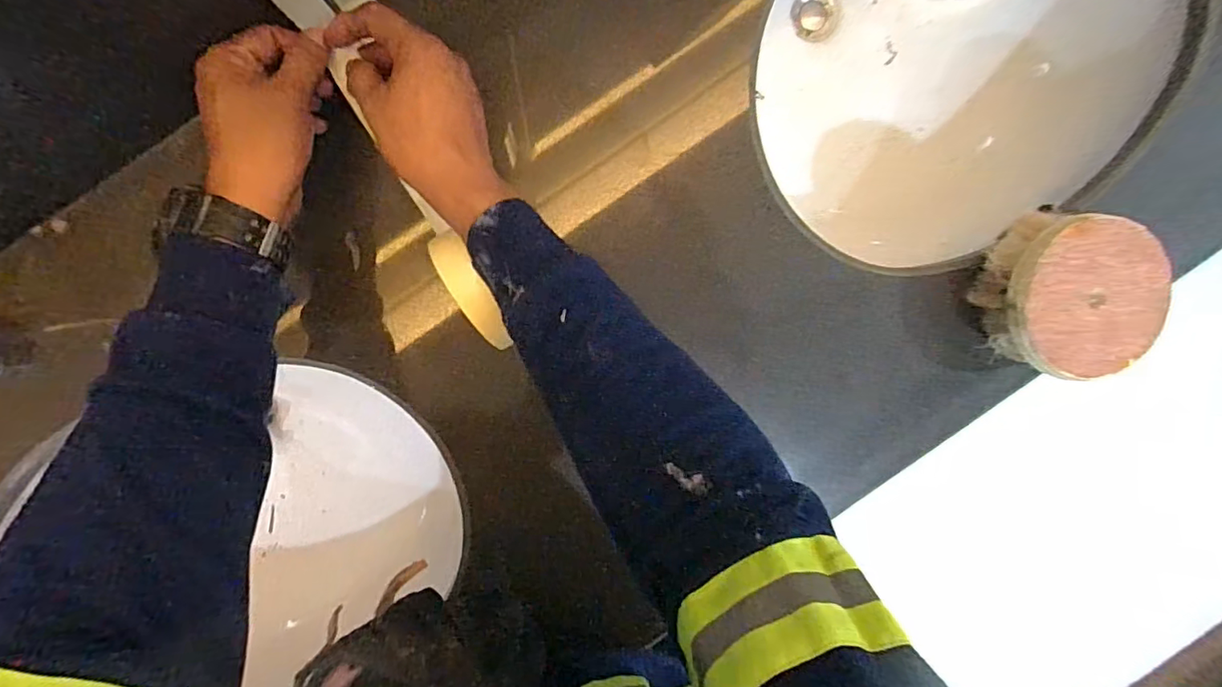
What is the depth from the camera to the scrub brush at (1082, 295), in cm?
45.9
